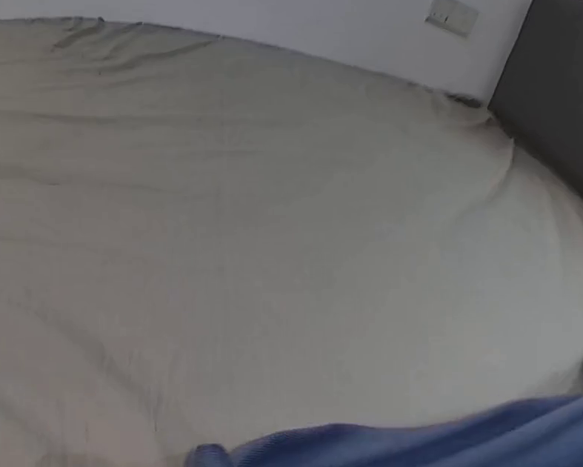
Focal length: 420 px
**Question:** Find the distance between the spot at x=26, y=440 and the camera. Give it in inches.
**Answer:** Approx. 7.4 inches

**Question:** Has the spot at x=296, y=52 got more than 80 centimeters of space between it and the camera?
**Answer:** Yes

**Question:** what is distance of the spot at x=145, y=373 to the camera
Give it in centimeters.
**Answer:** Approx. 25.2 centimeters

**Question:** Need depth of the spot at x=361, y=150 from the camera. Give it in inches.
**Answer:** Approx. 25.9 inches

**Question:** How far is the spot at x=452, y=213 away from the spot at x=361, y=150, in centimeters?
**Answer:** Approx. 17.1 centimeters

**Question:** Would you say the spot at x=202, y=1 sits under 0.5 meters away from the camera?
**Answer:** No

